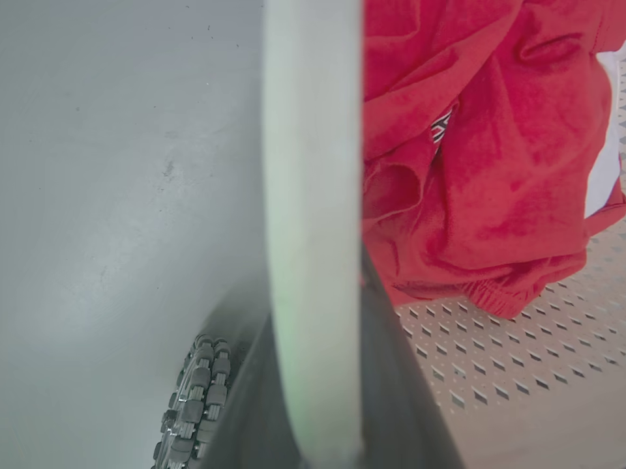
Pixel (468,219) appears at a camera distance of 0.180 metres.
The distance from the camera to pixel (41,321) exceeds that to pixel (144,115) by 0.033 metres.
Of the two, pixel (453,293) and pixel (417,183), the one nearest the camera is pixel (417,183).
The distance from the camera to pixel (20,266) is 0.218 metres.
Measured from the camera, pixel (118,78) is 0.192 metres away.
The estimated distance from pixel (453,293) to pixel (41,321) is 0.295 metres.
